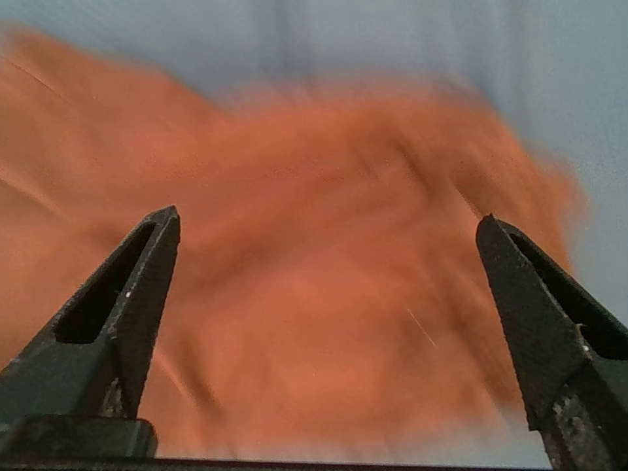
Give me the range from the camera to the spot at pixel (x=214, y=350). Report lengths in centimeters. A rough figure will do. The camera is 27 cm from the spot at pixel (x=214, y=350).
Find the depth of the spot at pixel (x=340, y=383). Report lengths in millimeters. About 269 mm from the camera.
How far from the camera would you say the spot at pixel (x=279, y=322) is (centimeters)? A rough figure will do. About 27 cm.
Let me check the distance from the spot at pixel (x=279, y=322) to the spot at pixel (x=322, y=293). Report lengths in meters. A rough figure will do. 0.03 m
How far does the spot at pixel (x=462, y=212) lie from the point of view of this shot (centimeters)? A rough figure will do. Estimated at 27 cm.
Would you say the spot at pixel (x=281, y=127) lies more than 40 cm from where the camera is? No
